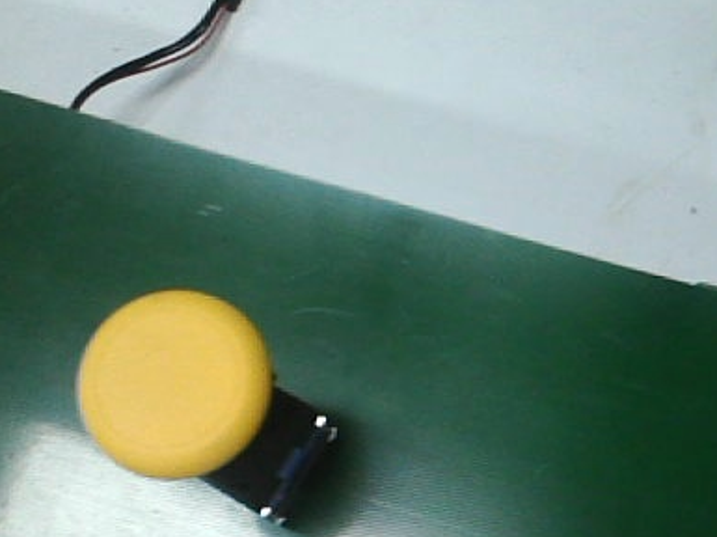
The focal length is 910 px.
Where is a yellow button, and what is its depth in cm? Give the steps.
Location: (175, 373)
Opposite edges: (77, 384), (270, 384)
Apparent size = 270 − 77 = 193 px
Actual size ≈ 3.6 cm
Depth = focal length × actual size ÷ apparent size = 910 × 3.6 ÷ 193 = 17.0 cm
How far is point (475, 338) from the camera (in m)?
0.252
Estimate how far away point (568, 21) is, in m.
0.359
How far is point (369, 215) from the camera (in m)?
0.263
